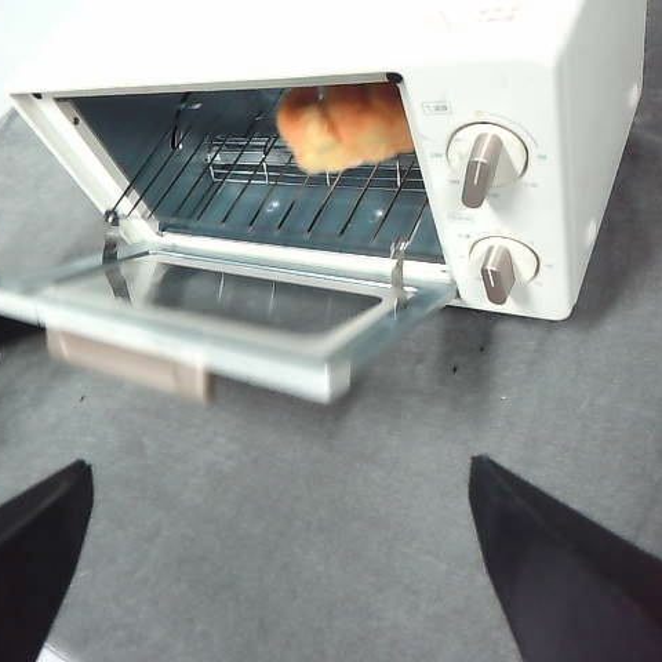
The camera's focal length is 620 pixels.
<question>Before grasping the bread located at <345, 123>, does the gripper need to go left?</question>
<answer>no</answer>
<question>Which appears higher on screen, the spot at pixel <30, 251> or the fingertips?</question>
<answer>the spot at pixel <30, 251></answer>
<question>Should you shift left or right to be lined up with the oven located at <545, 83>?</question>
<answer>right</answer>
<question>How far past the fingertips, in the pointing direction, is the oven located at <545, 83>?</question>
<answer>16.1 cm</answer>
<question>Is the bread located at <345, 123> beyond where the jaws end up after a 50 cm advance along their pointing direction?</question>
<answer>no</answer>
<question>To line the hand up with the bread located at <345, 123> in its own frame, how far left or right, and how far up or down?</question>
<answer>3.6 cm to the right; 5.4 cm up</answer>
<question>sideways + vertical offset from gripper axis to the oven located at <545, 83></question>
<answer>10.4 cm to the right; 7.3 cm up</answer>
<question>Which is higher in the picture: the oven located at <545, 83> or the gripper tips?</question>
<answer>the oven located at <545, 83></answer>
